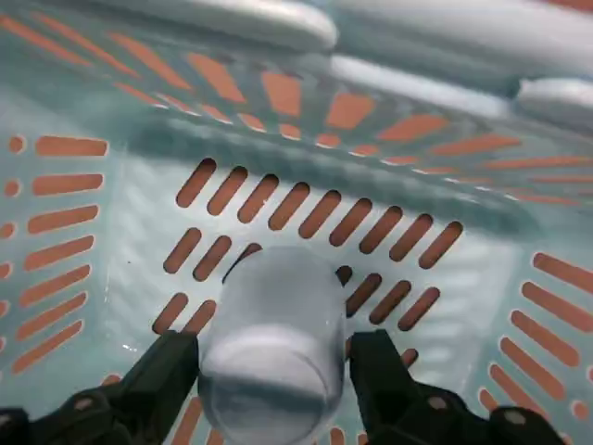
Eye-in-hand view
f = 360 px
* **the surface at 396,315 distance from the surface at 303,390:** 12 cm
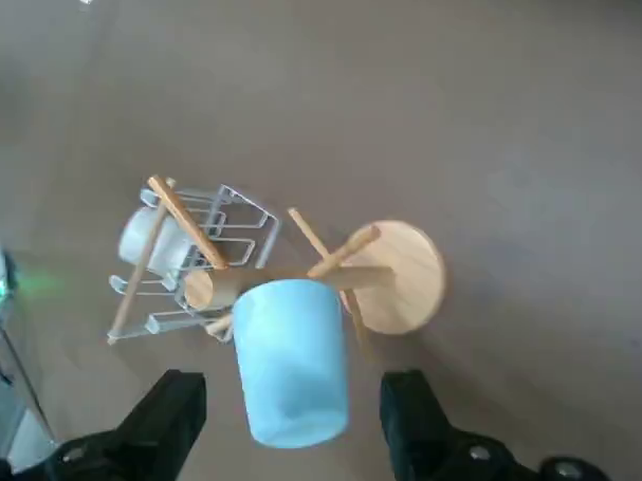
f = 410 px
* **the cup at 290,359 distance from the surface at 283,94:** 49 cm
